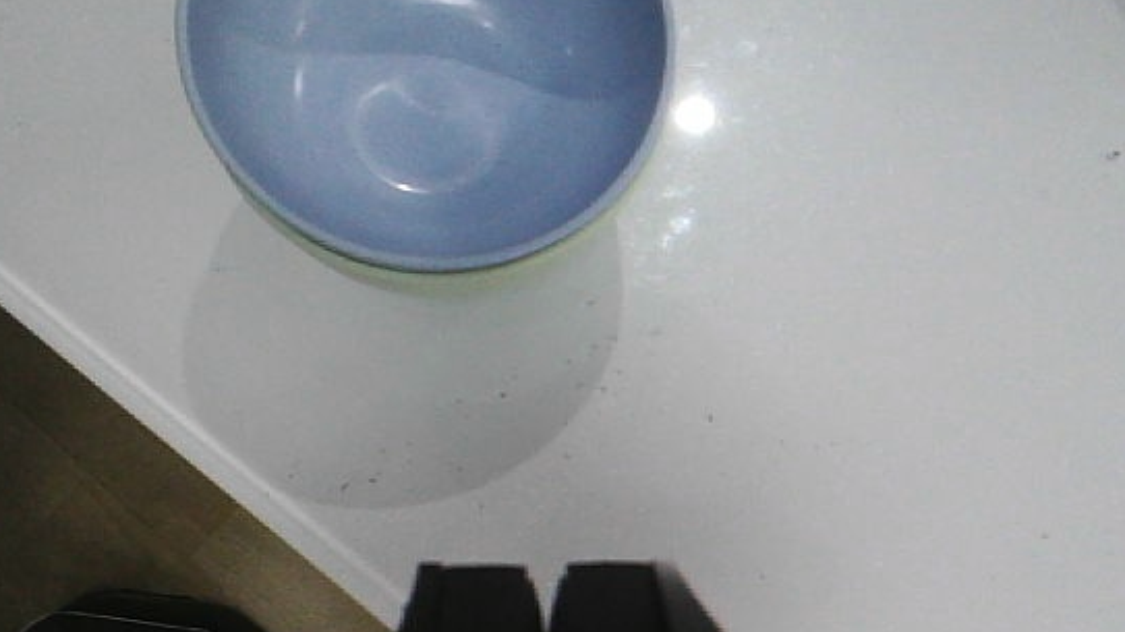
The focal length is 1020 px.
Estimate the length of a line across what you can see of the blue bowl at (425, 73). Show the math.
Actual size: about 13.0 cm
Edge pixels: (185, 81), (664, 81)
Size in pixels = 664 - 185 = 479 px
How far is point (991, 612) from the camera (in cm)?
30.3
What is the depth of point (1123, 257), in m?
0.34
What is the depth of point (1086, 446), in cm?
31.8
